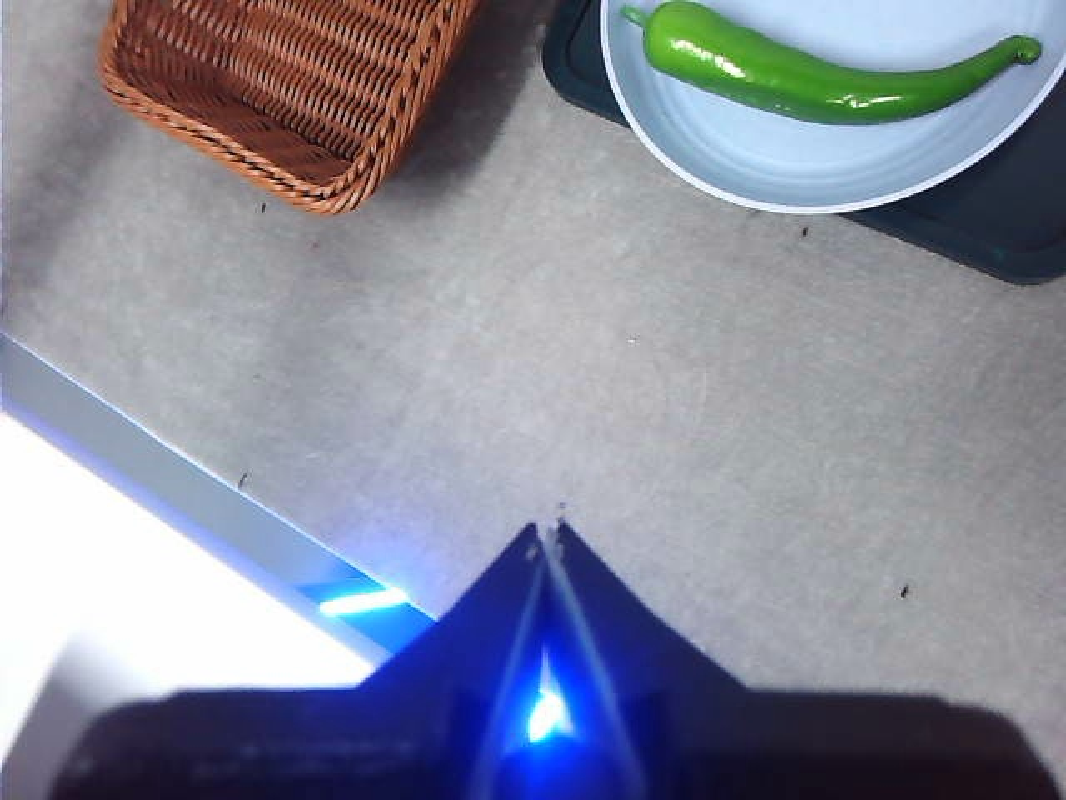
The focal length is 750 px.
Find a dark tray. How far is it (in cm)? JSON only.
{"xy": [996, 217], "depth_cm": 32.5}
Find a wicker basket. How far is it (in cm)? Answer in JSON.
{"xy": [305, 92], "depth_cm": 42.3}
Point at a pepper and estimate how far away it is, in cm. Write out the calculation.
Position in the image: (693, 45)
Edges: (644, 50), (982, 85)
Span in pixels = √((982 - 644)² + (85 - 50)²) = 340 px
Actual span ≈ 14.3 cm
Distance from the camera = focal length · actual span / span in pixels = 750 · 14.3 / 340 = 31.5 cm
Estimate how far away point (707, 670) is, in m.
0.082
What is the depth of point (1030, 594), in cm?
31.5
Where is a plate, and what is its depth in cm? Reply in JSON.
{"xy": [757, 159], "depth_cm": 35.3}
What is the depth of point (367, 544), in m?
0.407
